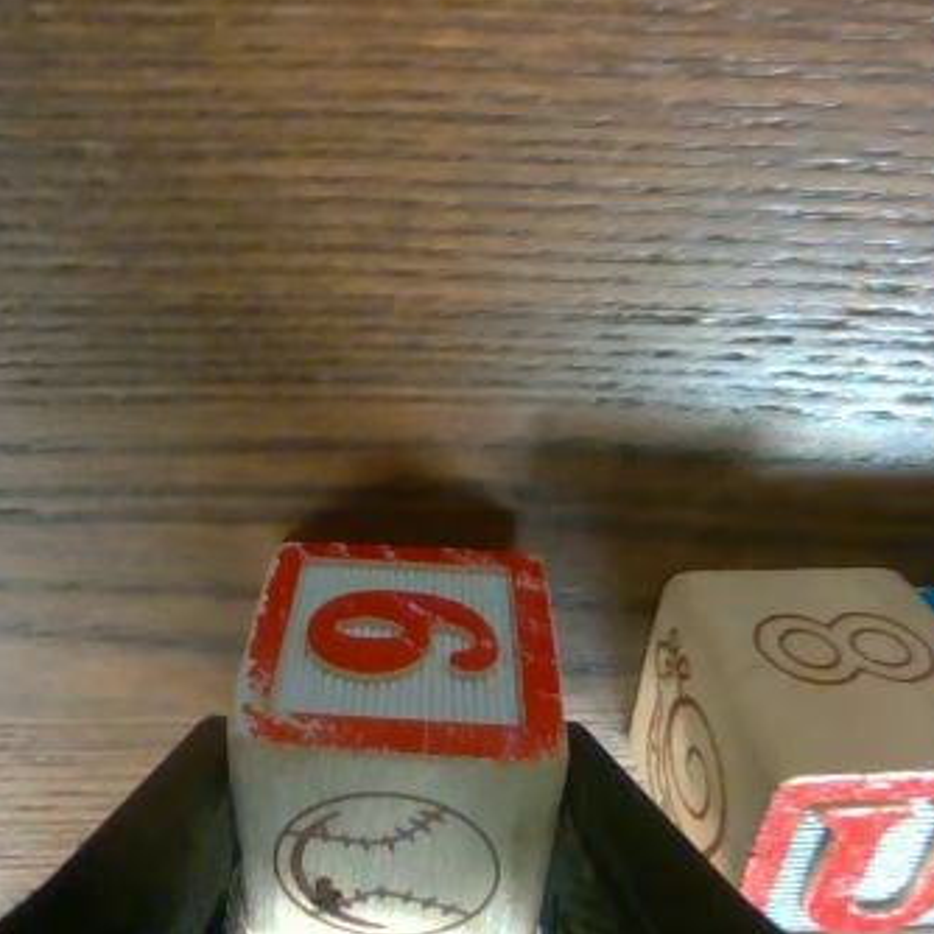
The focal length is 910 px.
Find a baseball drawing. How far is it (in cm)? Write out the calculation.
Position in the image: (384, 857)
Edges: (275, 864), (499, 864)
Span in pixels = 499 − 275 = 224 px
Physical span ≈ 2.0 cm
Distance from the camera = focal length × physical span ÷ span in pixels = 910 × 2.0 ÷ 224 = 8.1 cm
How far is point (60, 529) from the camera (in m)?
0.099
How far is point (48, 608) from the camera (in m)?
0.104
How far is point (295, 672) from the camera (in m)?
0.081
